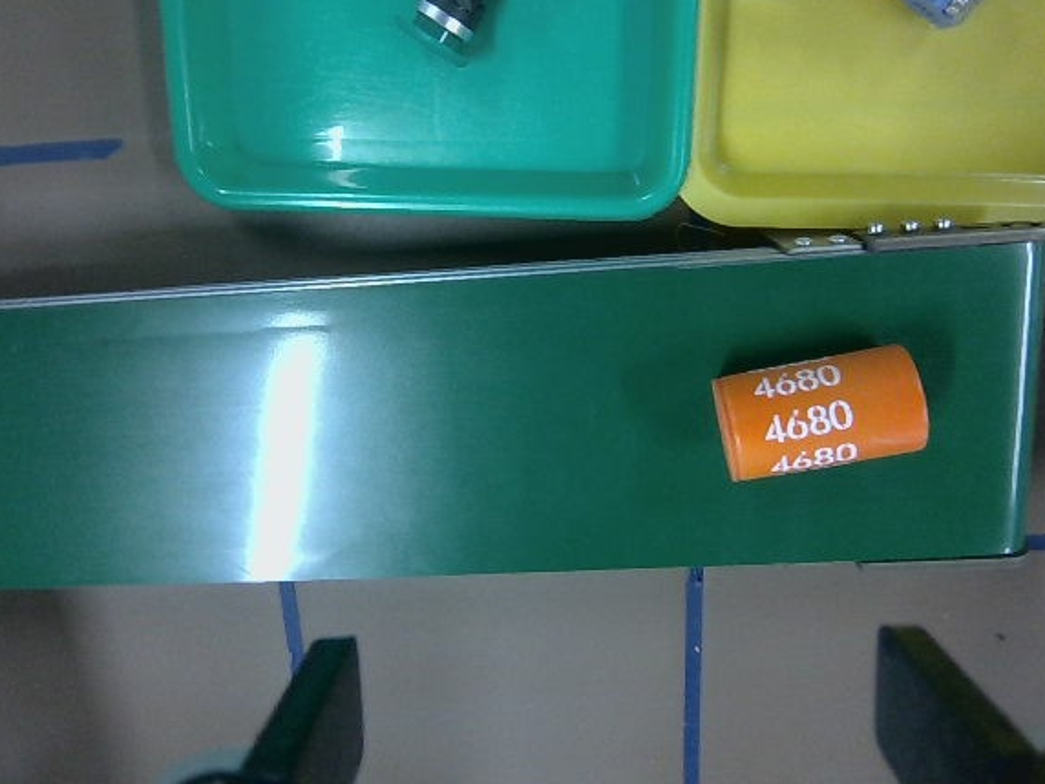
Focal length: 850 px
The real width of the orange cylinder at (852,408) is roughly 4.5 centimeters.
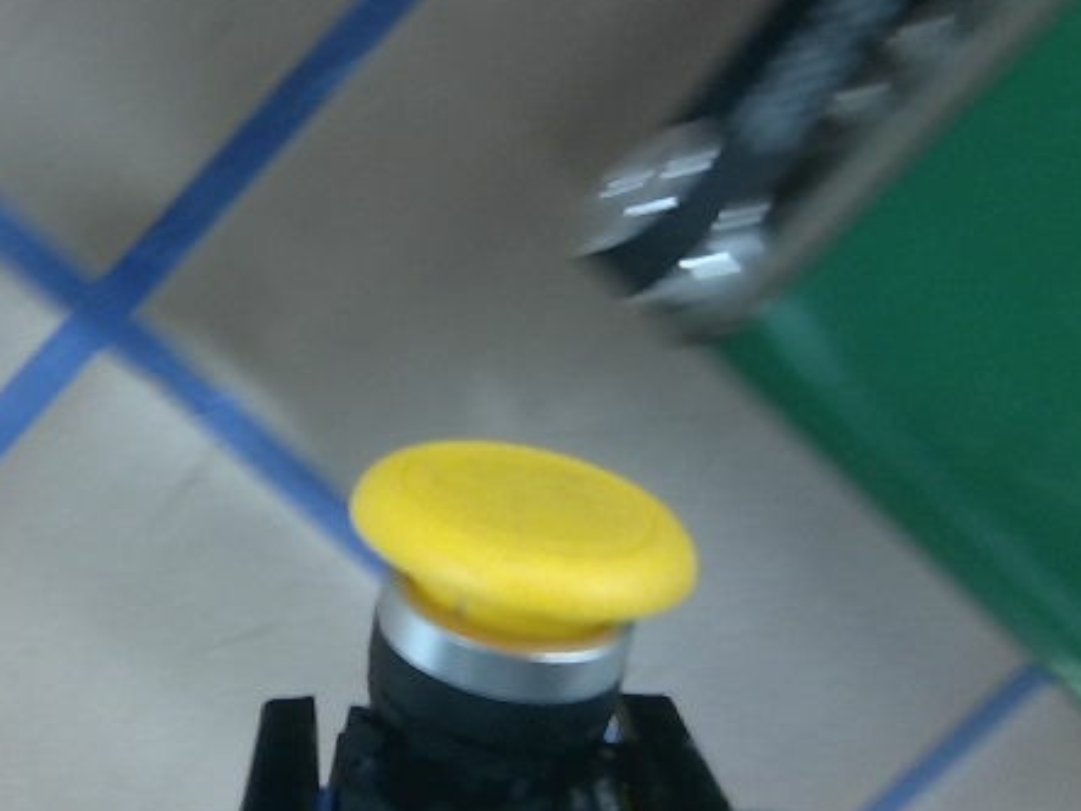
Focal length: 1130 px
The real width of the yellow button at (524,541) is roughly 3.9 centimeters.
